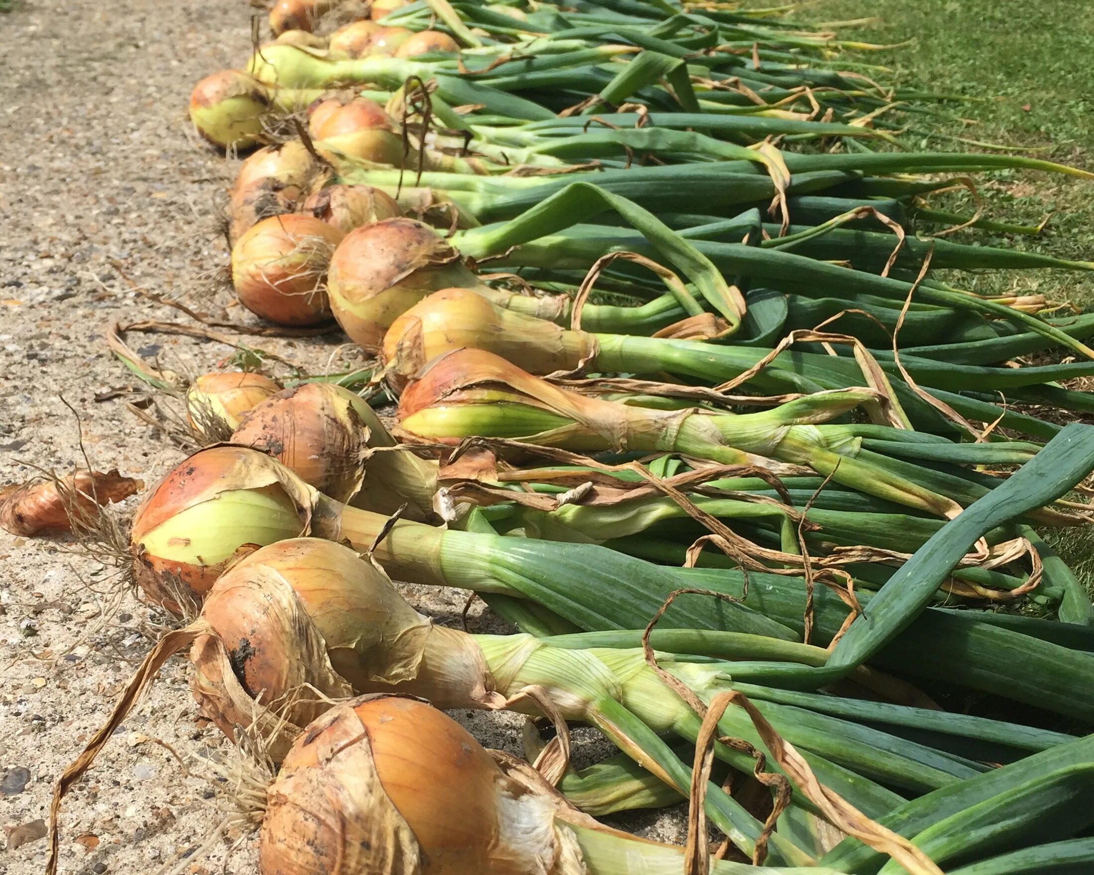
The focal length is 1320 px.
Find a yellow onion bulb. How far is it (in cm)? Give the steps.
Position in the image: (302, 630)
Edge pixels: (193, 658), (407, 604)
Size in the image = √((407 - 193)² + (658 - 604)²) = 221 px
Real size ≈ 9.7 cm
Depth = focal length · real size / size in the image = 1320 · 9.7 / 221 = 57.9 cm
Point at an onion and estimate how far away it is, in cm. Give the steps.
Position in the image: (476, 332)
Edge pixels: (384, 335), (594, 341)
Size in the image = √((594 - 384)² + (341 - 335)²) = 210 px
Real size ≈ 12.6 cm
Depth = focal length · real size / size in the image = 1320 · 12.6 / 210 = 79.2 cm
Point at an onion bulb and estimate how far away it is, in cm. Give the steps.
Position in the image: (402, 278)
Edge pixels: (327, 276), (561, 302)
Size in the image = √((561 - 327)² + (302 - 276)²) = 235 px
Real size ≈ 14.9 cm
Depth = focal length · real size / size in the image = 1320 · 14.9 / 235 = 83.7 cm
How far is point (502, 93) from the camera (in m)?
1.128
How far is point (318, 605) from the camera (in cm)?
57.8
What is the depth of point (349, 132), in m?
1.057
